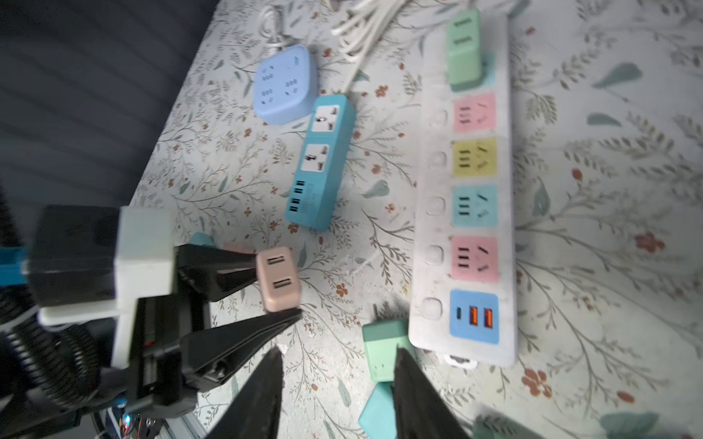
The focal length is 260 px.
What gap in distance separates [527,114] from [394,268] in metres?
0.19

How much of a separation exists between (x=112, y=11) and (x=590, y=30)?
749 mm

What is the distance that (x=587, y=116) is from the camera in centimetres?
23.3

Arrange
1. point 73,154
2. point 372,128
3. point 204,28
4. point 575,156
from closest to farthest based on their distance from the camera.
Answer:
point 575,156, point 372,128, point 73,154, point 204,28

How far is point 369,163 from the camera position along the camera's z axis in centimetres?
31.4

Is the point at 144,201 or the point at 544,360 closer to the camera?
the point at 544,360

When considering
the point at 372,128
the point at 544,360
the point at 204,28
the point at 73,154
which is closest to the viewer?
the point at 544,360

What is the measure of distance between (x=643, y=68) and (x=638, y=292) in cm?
17.2

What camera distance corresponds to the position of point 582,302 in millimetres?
207

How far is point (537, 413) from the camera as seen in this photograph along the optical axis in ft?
0.67

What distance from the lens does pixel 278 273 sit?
0.599ft

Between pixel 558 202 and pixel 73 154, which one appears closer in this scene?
pixel 558 202

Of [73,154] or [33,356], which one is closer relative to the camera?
[33,356]

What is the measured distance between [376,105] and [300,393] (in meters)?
0.33

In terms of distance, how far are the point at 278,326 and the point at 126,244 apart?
11.1cm

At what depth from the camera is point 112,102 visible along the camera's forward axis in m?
0.50

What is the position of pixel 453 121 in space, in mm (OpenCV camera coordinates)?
(96, -88, 250)

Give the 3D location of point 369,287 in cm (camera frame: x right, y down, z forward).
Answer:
(1.8, 6.8, 28.0)

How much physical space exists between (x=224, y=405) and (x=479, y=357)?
311 millimetres

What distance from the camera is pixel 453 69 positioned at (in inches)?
8.92

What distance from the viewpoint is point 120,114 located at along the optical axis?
52.0cm

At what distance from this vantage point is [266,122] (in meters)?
0.39

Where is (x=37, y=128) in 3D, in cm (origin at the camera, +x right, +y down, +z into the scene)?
(-56.8, -15.4, 43.0)
